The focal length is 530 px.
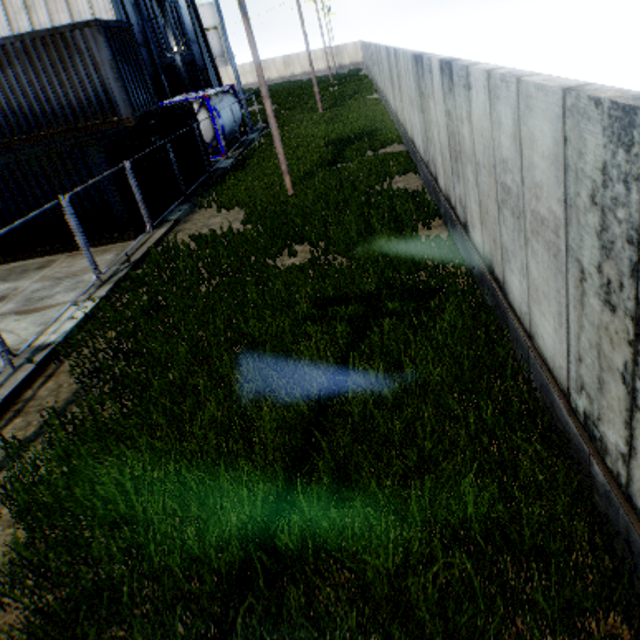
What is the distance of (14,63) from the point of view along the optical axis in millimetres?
16914

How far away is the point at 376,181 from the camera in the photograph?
1697cm

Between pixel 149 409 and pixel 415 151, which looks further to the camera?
pixel 415 151

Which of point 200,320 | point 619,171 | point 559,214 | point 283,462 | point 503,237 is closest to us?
point 619,171

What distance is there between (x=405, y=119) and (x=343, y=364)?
14.0 metres

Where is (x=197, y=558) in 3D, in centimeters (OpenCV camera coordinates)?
(-109, 219, 512)

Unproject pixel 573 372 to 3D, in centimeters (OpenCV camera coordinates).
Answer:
(238, 49, 471)

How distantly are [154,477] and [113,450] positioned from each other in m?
1.60

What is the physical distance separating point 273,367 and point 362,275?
2.99 m

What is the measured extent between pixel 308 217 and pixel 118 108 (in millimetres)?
7762

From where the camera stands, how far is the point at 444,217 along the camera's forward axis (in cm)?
1223

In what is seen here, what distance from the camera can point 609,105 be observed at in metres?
3.02

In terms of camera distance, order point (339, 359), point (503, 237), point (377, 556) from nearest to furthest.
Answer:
point (377, 556) → point (503, 237) → point (339, 359)

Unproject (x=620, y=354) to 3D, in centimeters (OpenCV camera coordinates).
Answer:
(215, 25, 354)

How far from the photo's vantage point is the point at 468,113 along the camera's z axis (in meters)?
7.30

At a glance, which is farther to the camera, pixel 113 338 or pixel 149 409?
pixel 113 338

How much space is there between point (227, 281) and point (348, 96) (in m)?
35.2

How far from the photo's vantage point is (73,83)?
56.0 feet

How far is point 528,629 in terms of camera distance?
4.00m

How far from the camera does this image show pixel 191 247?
1543cm

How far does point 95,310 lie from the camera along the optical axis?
471 inches

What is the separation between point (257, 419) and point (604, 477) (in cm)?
387

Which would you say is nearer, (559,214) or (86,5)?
(559,214)
